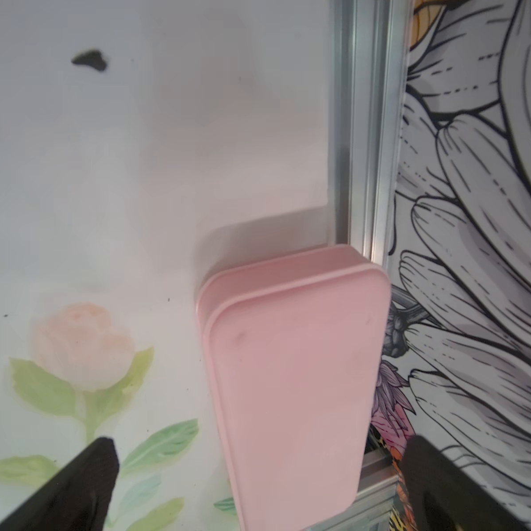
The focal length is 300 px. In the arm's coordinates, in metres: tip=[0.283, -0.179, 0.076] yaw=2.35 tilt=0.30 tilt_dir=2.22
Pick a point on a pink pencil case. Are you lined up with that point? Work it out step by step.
Pink pencil case: at (291, 377)
Spot straight below the gripper: (235, 359)
Gap right in the picture ≈ 0.028 m
Gap up in the picture ≈ -0.018 m
Picture right, in the arm's axes = (cos(yaw), sin(yaw)) = (cos(2.35), sin(2.35)) = (-0.703, 0.711)
Picture up, in the arm's axes = (-sin(yaw), cos(yaw)) = (-0.711, -0.703)
Move = gap right * picture right + gap up * picture up = 0.028 * (-0.703, 0.711) + (-0.018) * (-0.711, -0.703) = (-0.007, 0.033) m
Goal = tip + move = (0.283, -0.179) + (-0.007, 0.033) = (0.276, -0.146) m
Length of the move = sqrt((-0.007)^2 + 0.033^2) = 0.034 m
Lined up (within 0.02 m)? 0.034 >= 0.02, so no
